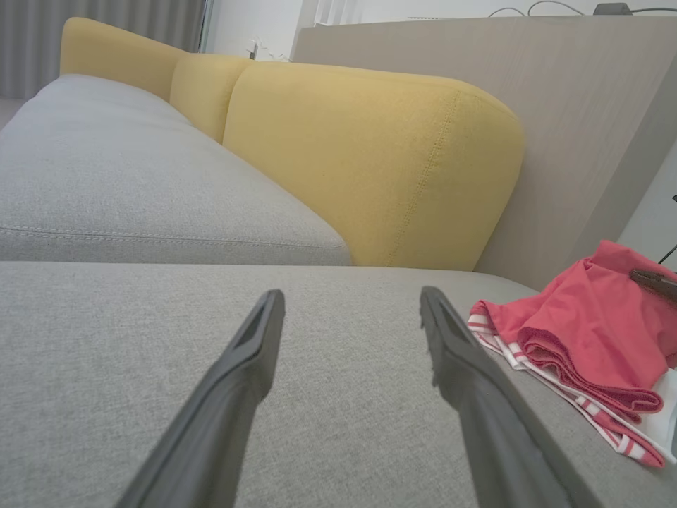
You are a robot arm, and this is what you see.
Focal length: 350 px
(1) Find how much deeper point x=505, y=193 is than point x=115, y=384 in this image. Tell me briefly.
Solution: Something like 56.1 cm.
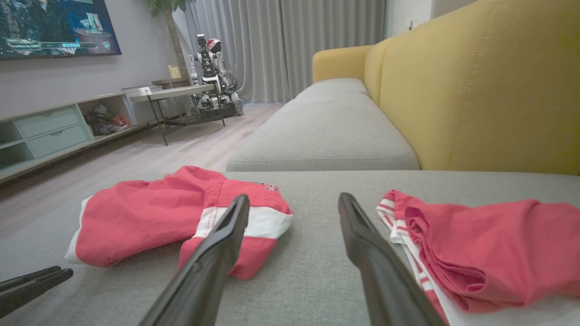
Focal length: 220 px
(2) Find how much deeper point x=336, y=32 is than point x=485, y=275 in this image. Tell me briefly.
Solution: Something like 297.1 cm.
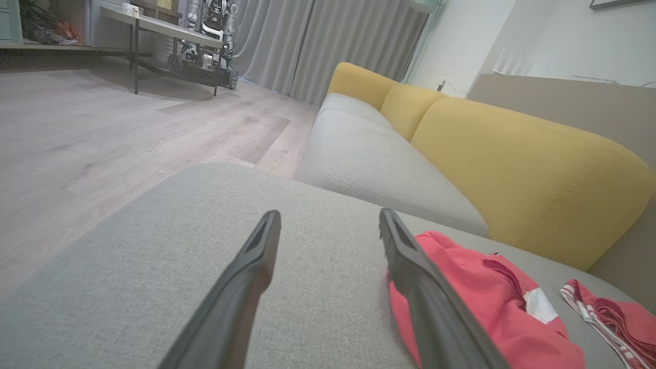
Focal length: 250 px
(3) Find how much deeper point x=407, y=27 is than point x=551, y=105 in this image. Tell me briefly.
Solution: Something like 211.1 cm.
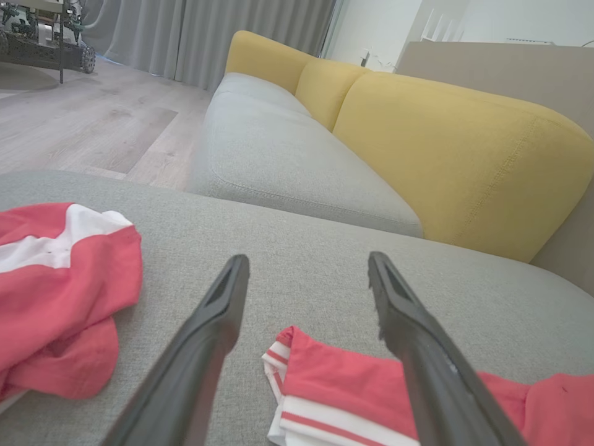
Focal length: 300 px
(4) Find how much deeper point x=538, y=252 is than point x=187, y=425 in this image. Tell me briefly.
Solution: Something like 73.5 cm.
